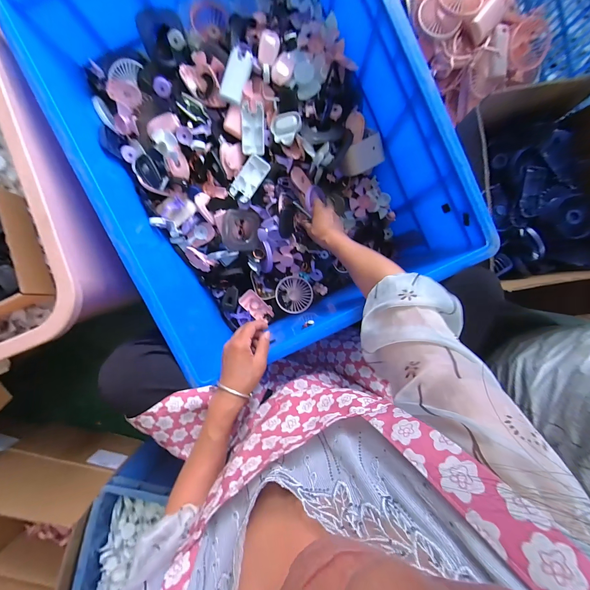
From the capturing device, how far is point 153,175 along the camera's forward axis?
534mm

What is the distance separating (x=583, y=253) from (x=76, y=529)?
1.263 m

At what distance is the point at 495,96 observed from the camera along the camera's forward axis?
0.509 meters

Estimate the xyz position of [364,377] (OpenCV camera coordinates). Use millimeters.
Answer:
(124, 147, 485)

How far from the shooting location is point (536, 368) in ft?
1.950

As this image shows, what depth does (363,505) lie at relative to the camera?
192 mm

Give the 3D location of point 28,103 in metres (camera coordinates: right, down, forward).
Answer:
(-0.432, -0.311, 0.445)

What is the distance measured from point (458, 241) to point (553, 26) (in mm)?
579

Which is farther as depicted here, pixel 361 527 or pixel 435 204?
pixel 435 204

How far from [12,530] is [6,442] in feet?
0.910

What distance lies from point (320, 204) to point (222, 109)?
0.910 feet

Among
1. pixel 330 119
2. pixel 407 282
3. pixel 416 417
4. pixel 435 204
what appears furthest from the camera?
pixel 330 119

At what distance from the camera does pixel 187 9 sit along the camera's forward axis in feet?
1.756

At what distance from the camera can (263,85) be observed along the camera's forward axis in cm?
54.2

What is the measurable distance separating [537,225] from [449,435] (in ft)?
1.959

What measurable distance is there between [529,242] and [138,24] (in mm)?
890

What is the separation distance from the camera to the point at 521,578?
0.133 metres

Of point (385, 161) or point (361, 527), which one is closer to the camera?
point (361, 527)

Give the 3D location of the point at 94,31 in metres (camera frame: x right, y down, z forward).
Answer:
(-0.376, -0.495, 0.515)

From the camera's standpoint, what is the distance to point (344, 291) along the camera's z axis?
0.700 m

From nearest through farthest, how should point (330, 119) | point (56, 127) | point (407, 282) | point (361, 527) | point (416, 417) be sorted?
point (361, 527)
point (416, 417)
point (407, 282)
point (56, 127)
point (330, 119)

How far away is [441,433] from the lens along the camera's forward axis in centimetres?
19.2
